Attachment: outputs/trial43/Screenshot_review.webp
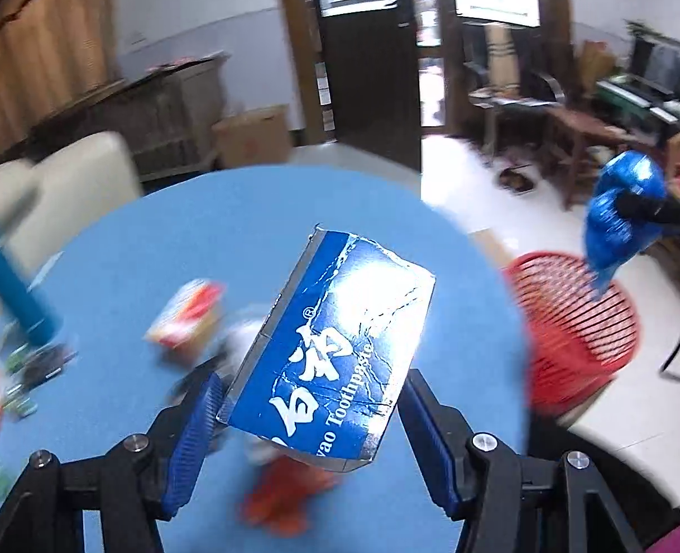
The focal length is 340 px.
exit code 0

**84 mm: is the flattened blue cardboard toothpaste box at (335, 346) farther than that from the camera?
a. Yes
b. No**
a

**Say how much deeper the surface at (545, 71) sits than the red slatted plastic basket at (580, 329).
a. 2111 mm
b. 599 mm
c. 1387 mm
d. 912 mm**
c

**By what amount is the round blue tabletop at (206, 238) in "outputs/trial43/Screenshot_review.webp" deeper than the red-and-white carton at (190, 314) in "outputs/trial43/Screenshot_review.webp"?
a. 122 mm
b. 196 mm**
b

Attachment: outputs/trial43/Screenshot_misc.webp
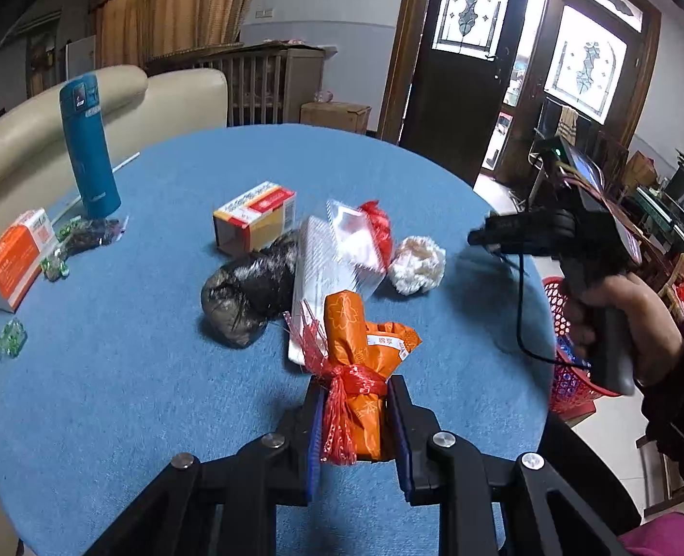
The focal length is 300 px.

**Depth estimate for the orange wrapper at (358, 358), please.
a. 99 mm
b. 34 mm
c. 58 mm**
a

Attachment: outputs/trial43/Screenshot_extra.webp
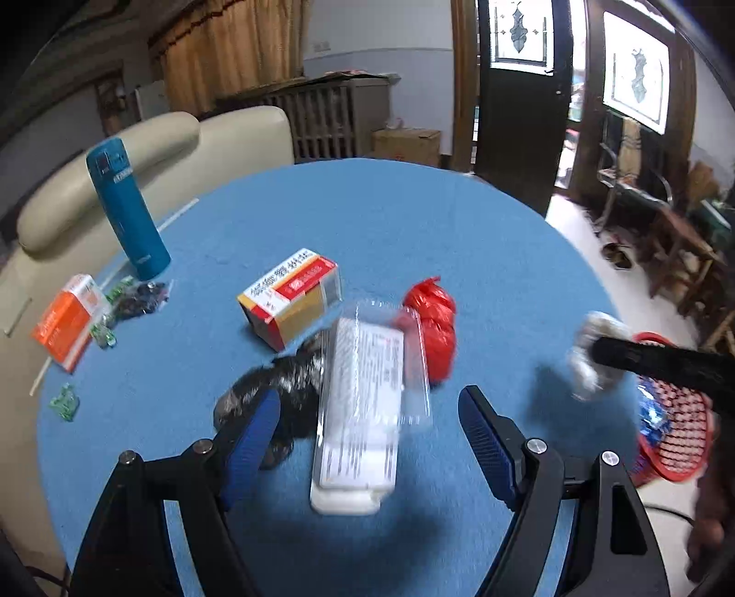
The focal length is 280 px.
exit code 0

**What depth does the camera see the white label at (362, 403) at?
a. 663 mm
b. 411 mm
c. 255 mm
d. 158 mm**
d

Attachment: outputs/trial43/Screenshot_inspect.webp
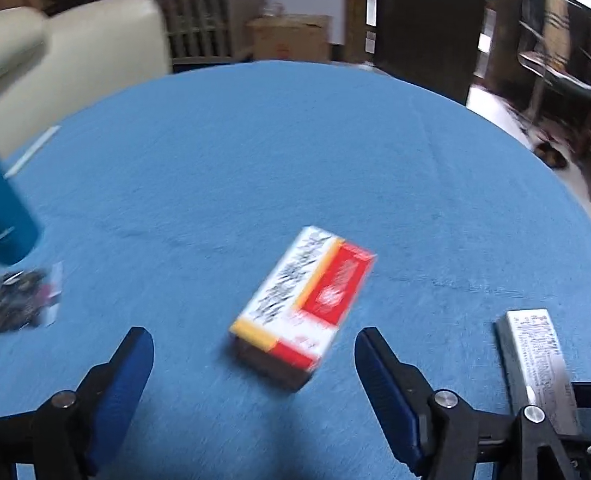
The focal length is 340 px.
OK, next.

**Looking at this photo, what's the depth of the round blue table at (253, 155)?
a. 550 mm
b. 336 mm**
b

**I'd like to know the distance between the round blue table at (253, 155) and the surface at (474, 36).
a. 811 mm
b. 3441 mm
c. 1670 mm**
c

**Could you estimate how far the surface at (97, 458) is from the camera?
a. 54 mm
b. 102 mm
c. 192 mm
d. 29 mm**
a

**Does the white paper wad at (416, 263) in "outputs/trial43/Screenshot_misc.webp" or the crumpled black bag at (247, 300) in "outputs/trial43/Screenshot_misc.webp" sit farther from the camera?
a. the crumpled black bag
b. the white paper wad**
b

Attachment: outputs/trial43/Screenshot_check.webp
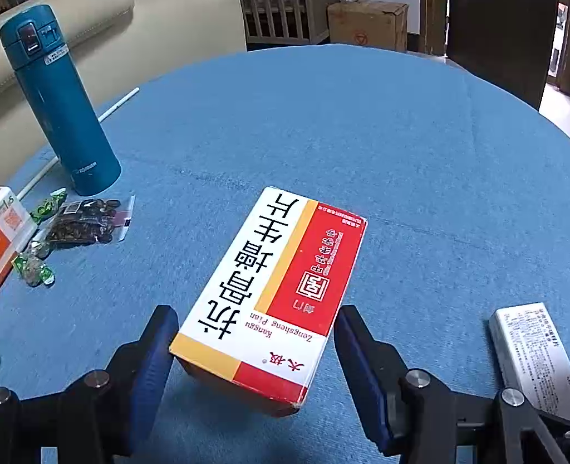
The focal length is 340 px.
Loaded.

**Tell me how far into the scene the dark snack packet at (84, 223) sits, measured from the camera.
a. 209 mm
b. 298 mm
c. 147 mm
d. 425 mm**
b

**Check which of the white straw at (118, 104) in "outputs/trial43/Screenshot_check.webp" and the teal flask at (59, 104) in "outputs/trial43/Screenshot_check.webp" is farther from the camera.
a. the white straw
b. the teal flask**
a

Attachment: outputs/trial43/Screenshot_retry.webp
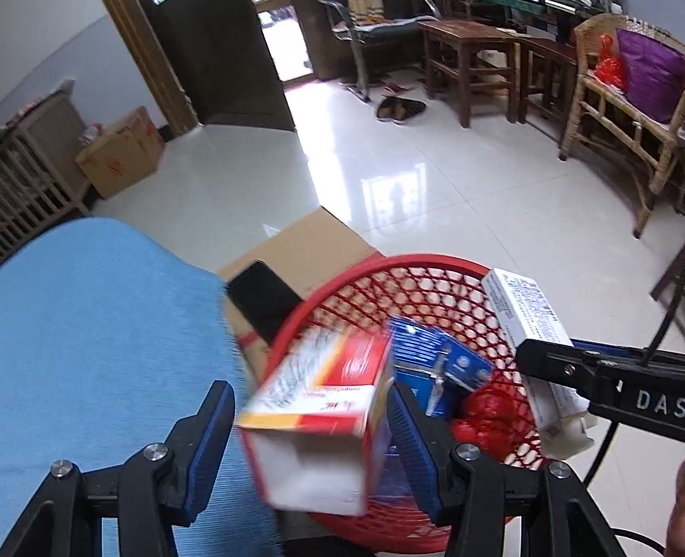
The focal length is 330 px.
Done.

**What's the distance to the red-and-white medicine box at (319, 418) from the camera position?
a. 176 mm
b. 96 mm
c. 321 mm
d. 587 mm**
b

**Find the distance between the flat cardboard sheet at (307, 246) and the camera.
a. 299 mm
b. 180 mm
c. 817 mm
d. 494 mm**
d

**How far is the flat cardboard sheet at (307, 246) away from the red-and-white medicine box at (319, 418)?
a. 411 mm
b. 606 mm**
a

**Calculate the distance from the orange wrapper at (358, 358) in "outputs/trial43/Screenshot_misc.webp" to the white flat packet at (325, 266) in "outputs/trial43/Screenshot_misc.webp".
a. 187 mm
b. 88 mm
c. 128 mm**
c

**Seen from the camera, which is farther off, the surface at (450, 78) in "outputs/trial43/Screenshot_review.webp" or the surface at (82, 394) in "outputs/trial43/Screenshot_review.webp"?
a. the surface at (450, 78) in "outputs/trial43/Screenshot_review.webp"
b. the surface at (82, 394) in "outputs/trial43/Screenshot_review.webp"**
a

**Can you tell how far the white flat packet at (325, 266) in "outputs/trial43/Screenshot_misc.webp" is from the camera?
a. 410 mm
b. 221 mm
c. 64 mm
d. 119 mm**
b

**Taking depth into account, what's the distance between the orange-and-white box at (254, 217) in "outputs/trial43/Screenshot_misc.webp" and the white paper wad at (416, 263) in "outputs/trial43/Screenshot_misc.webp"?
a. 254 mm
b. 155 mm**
b

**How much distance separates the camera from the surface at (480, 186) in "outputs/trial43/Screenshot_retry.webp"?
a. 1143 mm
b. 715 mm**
a

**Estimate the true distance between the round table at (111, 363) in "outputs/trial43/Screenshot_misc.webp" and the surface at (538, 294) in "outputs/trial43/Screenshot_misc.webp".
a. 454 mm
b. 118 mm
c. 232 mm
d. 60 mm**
a

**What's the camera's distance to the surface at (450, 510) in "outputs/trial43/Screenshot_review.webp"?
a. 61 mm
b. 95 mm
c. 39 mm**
a

